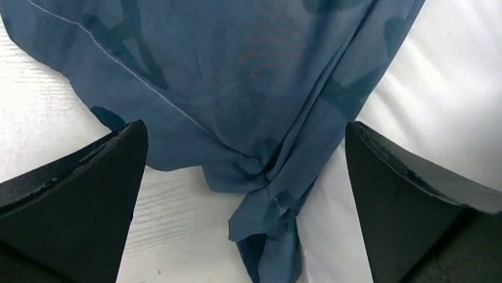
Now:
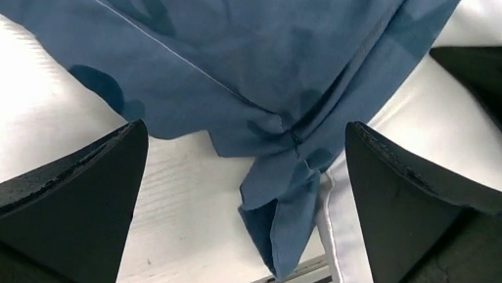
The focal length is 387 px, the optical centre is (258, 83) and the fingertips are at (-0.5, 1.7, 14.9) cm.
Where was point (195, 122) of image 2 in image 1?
[187, 159]
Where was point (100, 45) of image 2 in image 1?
[114, 92]
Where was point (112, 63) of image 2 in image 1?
[122, 107]
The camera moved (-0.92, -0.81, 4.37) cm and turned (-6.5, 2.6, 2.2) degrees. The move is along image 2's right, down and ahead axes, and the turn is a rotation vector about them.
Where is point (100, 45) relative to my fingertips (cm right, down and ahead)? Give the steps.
Match in image 1: (114, 92)
Lens distortion: too large to triangulate
Estimated depth ~ 18.4 cm
Right of the camera = (x - centre x) * depth / focal length = (100 - 258) * 18.4 / 387 = -7.5 cm
Down from the camera = (y - centre y) * depth / focal length = (45 - 83) * 18.4 / 387 = -1.8 cm
From the fingertips = (right, down, depth) - fingertips = (-7.5, -1.8, 18.4) - (-0.5, 1.7, 14.9) = (-7.0, -3.5, 3.5) cm
Would closing now pinch that exact spot? no
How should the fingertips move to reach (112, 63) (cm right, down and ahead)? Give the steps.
Match in image 1: (122, 107)
Lens distortion: too large to triangulate
Estimated depth ~ 18.8 cm
Right of the camera = (x - centre x) * depth / focal length = (112 - 258) * 18.8 / 387 = -7.1 cm
Down from the camera = (y - centre y) * depth / focal length = (63 - 83) * 18.8 / 387 = -1.0 cm
From the fingertips = (right, down, depth) - fingertips = (-7.1, -1.0, 18.8) - (-0.5, 1.7, 14.9) = (-6.6, -2.7, 3.9) cm
Would closing now pinch that exact spot? no
